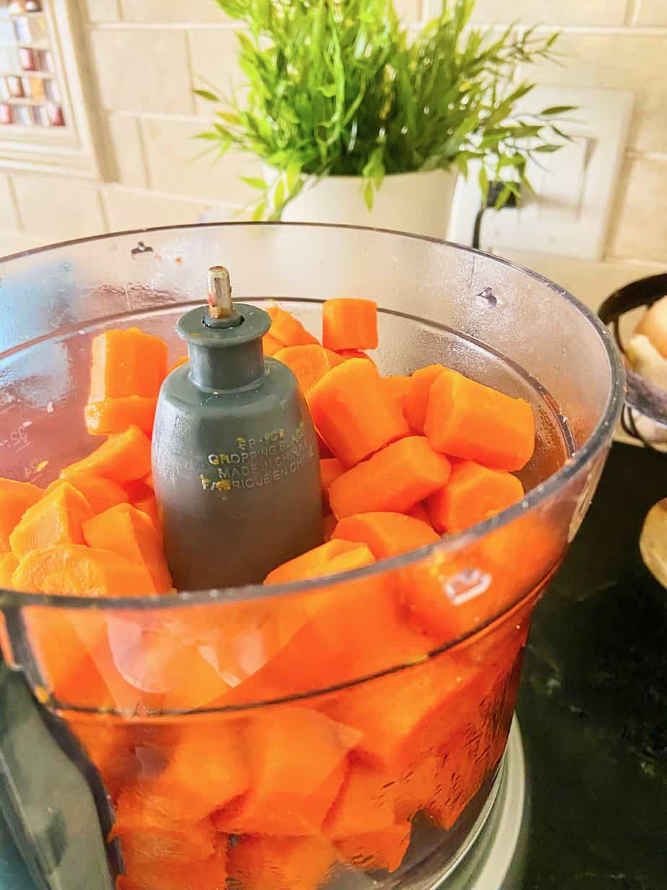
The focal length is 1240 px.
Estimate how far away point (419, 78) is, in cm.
73.2
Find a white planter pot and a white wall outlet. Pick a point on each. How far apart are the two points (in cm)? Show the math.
White planter pot: at (388, 204), depth ~ 74.6 cm
White wall outlet: at (559, 181), depth ~ 80.1 cm
Gap in the image plane ~ 11.5 cm
Depth gap = 80.1 - 74.6 = 5.5 cm
Distance = sqrt(gap in the image plane**2 + depth gap**2) = sqrt(11.5**2 + 5.5**2) = 12.7 cm
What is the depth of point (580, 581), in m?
0.713
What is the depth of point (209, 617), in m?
0.435
